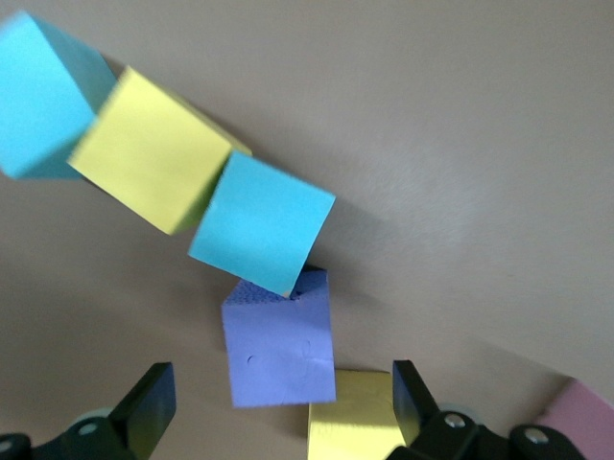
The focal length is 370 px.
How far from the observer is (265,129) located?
0.797 feet

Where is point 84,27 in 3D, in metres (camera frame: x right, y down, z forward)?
(-0.145, -0.133, 0.238)

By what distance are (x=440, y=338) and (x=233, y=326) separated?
145mm

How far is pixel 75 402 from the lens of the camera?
0.273m

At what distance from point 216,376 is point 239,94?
0.197 metres

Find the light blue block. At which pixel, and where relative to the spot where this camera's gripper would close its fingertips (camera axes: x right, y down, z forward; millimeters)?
[38, 94], offset (-126, -129, 22)

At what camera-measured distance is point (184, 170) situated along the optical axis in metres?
0.189

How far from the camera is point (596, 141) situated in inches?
9.31

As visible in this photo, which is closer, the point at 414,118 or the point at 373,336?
the point at 414,118

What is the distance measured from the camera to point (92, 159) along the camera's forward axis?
7.49 inches

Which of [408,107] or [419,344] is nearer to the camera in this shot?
[408,107]

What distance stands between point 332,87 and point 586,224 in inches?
7.50

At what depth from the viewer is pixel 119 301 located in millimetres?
262

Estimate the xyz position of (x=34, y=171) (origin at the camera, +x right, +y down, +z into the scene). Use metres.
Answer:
(-0.151, -0.033, 0.202)

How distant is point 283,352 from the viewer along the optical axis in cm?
20.6

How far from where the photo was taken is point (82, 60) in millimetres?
210

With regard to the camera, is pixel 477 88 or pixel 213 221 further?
pixel 477 88
